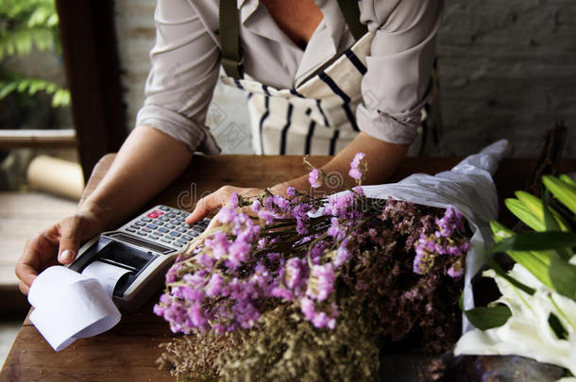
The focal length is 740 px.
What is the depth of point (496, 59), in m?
1.417
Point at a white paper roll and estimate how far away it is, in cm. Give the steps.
Location: (70, 307)
Endpoints: (28, 293), (117, 323)
Size in pixels = √((117 − 28)² + (323 − 293)²) = 94 px
Actual size ≈ 8.8 cm
Distance = focal length × actual size / size in pixels = 740 × 8.8 / 94 = 69.3 cm
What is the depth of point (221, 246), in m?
0.600
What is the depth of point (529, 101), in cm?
145.7
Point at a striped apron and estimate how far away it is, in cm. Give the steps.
Location: (308, 108)
Endpoints: (253, 137), (364, 71)
Size in pixels = √((364 − 253)² + (137 − 71)²) = 129 px
Actual size ≈ 20.4 cm
Distance = focal length × actual size / size in pixels = 740 × 20.4 / 129 = 117.0 cm
